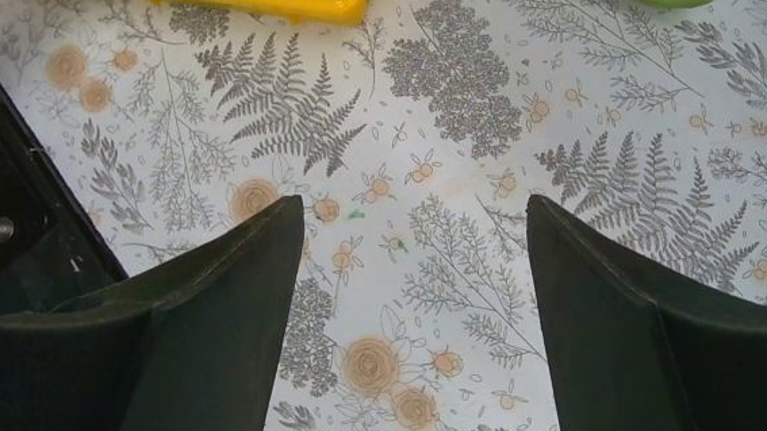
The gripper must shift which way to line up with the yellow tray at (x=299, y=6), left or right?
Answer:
left
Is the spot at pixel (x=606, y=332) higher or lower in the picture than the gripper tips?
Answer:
lower
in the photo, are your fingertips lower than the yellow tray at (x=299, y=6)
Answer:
yes
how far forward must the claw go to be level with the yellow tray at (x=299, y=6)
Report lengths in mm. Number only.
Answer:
223
